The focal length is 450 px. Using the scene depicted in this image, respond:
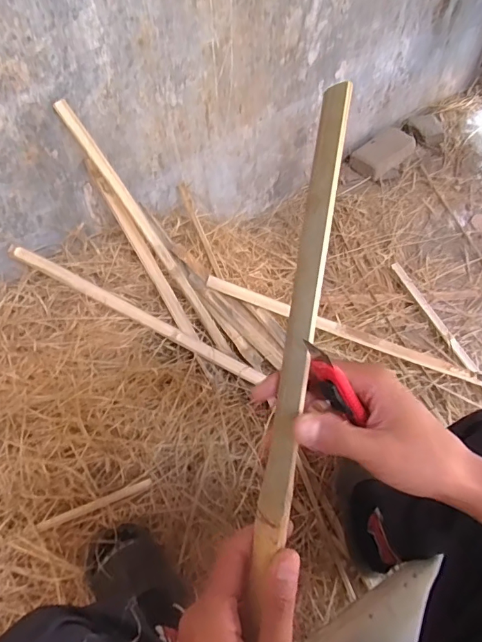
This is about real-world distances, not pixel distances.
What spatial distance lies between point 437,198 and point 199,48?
83.4 centimetres

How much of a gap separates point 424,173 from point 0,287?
1.214 meters

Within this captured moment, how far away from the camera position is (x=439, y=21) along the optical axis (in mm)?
1216

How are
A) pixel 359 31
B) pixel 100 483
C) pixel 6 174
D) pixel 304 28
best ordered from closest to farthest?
pixel 6 174, pixel 100 483, pixel 304 28, pixel 359 31

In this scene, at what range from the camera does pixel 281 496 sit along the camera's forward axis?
30.6 centimetres

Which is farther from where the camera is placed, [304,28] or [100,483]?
[304,28]

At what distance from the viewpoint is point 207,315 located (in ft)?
3.001

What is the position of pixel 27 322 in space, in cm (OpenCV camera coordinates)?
(-42.0, 0.0, 88.2)

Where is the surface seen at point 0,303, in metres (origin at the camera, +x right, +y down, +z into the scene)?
(-0.474, -0.036, 0.884)

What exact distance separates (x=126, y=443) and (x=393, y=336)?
0.656 metres

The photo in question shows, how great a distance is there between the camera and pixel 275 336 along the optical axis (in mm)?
927

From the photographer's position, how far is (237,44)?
870 millimetres

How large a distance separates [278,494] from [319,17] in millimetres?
1024

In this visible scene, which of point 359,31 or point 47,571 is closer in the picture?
point 47,571

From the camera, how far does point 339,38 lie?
1032 millimetres

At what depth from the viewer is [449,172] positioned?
4.460ft

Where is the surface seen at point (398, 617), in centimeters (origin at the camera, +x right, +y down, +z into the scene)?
(20.3, 38.1, 60.3)

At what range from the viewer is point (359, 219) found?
127.6 cm

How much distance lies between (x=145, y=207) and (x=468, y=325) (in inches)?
32.37

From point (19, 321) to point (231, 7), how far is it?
0.730m

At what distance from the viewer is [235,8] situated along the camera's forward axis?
2.667ft

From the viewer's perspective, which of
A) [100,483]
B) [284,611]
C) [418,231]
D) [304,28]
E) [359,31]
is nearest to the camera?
[284,611]

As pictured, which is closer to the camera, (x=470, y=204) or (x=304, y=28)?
(x=304, y=28)
